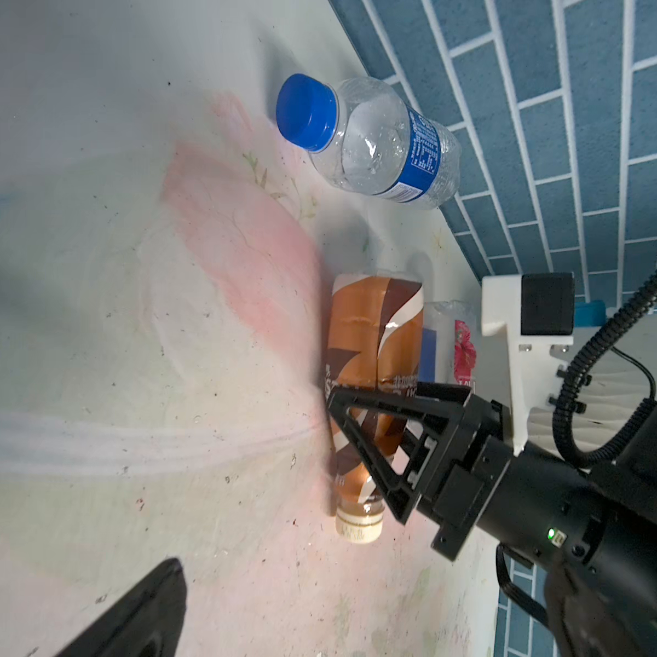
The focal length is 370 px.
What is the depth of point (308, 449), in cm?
24.4
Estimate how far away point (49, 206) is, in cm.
13.2
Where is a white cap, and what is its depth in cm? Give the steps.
Location: (361, 528)
Endpoints: (335, 524), (381, 530)
Apparent size = √((381 - 335)² + (530 - 524)²) = 46 px
Actual size ≈ 3.3 cm
Distance = focal length × actual size / apparent size = 370 × 3.3 / 46 = 26.5 cm
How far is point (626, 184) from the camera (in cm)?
37.5
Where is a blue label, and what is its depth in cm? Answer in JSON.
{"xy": [416, 179], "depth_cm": 25.6}
